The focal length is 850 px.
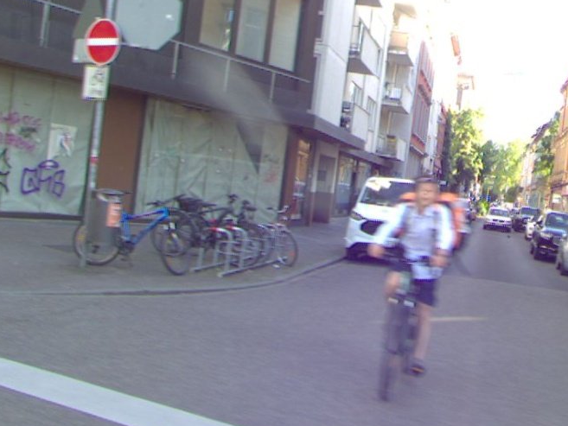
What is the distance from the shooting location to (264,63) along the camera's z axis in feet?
72.0

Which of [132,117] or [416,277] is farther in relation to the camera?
[132,117]

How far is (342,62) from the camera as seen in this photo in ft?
99.8

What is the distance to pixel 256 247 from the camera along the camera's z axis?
570 inches

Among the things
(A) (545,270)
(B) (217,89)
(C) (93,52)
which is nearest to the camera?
(C) (93,52)

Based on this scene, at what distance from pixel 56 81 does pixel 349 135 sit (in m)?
15.9

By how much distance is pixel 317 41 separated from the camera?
27.9 meters

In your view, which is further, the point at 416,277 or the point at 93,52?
the point at 93,52

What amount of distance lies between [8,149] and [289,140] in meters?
8.18

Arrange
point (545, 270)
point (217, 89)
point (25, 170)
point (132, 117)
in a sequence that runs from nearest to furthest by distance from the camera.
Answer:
point (25, 170) < point (132, 117) < point (217, 89) < point (545, 270)

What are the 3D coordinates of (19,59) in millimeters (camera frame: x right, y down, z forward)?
(-4452, -2566, 15673)

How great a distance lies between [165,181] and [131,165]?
110 cm

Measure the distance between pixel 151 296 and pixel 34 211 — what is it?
7208 millimetres

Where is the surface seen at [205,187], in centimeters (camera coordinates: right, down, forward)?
(-178, -60, 2088)

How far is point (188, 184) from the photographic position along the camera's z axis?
20430 mm

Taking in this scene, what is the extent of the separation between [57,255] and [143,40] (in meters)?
3.66

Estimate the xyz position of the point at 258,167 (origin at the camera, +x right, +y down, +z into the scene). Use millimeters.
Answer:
(-594, -1176, 22996)

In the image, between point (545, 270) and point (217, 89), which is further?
point (545, 270)

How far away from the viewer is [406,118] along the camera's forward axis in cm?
5087

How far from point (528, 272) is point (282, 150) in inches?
296

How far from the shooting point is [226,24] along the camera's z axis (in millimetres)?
24747

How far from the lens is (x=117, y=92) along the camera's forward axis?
59.1 ft

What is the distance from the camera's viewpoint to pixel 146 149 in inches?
761
